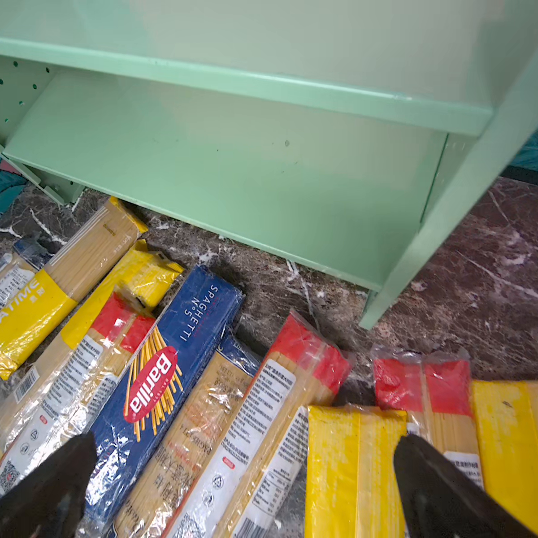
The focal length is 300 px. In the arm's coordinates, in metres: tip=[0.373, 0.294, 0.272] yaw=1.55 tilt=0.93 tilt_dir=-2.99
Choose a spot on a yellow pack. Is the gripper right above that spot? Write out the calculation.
Yellow pack: pixel (353, 466)
Spot straight below the gripper: (291, 436)
Offset right in the picture ~ 0.053 m
Offset up in the picture ~ -0.022 m
Picture right, in the arm's axes = (cos(yaw), sin(yaw)) = (cos(1.55), sin(1.55)) = (0.021, 1.000)
Picture up, in the arm's axes = (-sin(yaw), cos(yaw)) = (-1.000, 0.021)
Move = offset right * picture right + offset up * picture up = 0.053 * (0.021, 1.000) + (-0.022) * (-1.000, 0.021) = (0.023, 0.053) m
Goal = tip + move = (0.373, 0.294) + (0.023, 0.053) = (0.396, 0.347) m
Length of the move = sqrt(0.023**2 + 0.053**2) = 0.058 m
Lined up (within 0.02 m)? 0.058 >= 0.02, so no
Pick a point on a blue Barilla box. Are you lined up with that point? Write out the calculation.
Blue Barilla box: pixel (161, 387)
Spot straight below the gripper: (291, 436)
Offset right in the picture ~ -0.139 m
Offset up in the picture ~ 0.047 m
Picture right, in the arm's axes = (cos(yaw), sin(yaw)) = (cos(1.55), sin(1.55)) = (0.021, 1.000)
Picture up, in the arm's axes = (-sin(yaw), cos(yaw)) = (-1.000, 0.021)
Move = offset right * picture right + offset up * picture up = -0.139 * (0.021, 1.000) + 0.047 * (-1.000, 0.021) = (-0.050, -0.138) m
Goal = tip + move = (0.373, 0.294) + (-0.050, -0.138) = (0.323, 0.156) m
Length of the move = sqrt((-0.050)**2 + (-0.138)**2) = 0.147 m
Lined up (within 0.02 m)? 0.147 >= 0.02, so no
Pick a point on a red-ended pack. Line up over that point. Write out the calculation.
Red-ended pack: pixel (282, 395)
Spot straight below the gripper: (291, 436)
Offset right in the picture ~ -0.006 m
Offset up in the picture ~ 0.036 m
Picture right, in the arm's axes = (cos(yaw), sin(yaw)) = (cos(1.55), sin(1.55)) = (0.021, 1.000)
Picture up, in the arm's axes = (-sin(yaw), cos(yaw)) = (-1.000, 0.021)
Move = offset right * picture right + offset up * picture up = -0.006 * (0.021, 1.000) + 0.036 * (-1.000, 0.021) = (-0.036, -0.005) m
Goal = tip + move = (0.373, 0.294) + (-0.036, -0.005) = (0.337, 0.289) m
Length of the move = sqrt((-0.036)**2 + (-0.005)**2) = 0.036 m
Lined up to begin with (within 0.02 m)? 0.036 >= 0.02, so no
